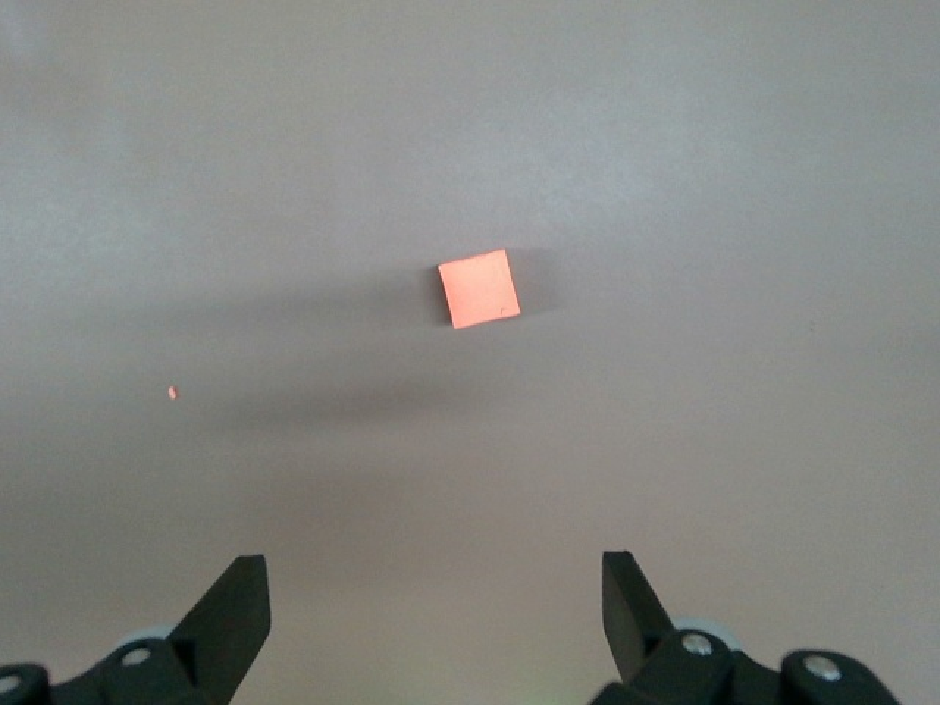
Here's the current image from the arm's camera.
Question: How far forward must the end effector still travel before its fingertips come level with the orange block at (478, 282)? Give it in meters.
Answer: 0.366 m.

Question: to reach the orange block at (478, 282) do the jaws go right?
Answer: Yes.

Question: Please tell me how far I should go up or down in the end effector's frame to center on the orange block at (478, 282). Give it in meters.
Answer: Up by 0.083 m.

